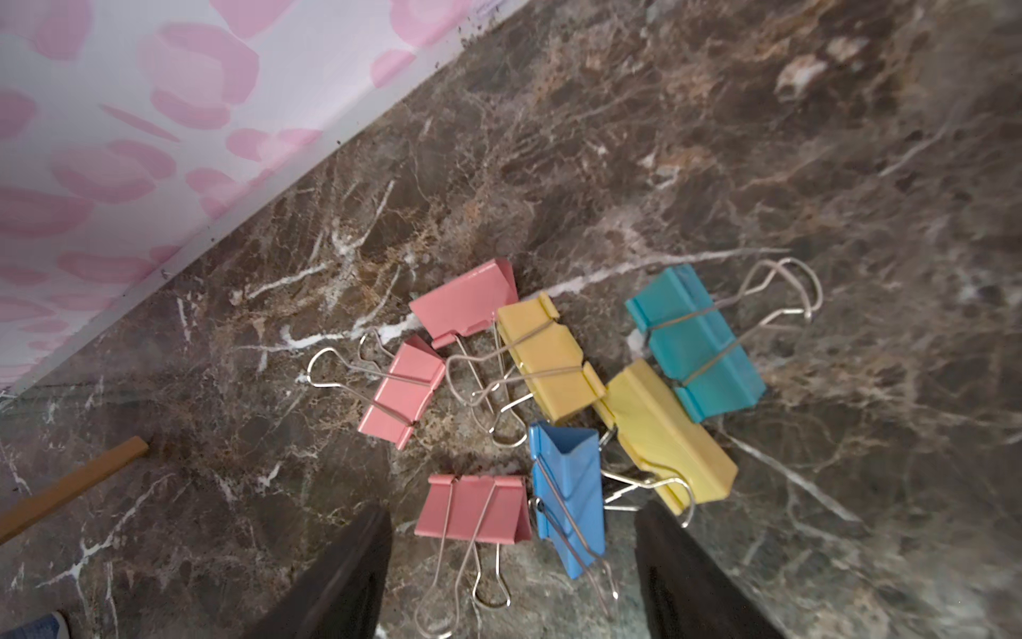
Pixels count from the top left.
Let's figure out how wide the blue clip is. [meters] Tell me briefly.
0.028 meters wide.

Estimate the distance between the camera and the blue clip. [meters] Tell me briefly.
0.133 meters or so.

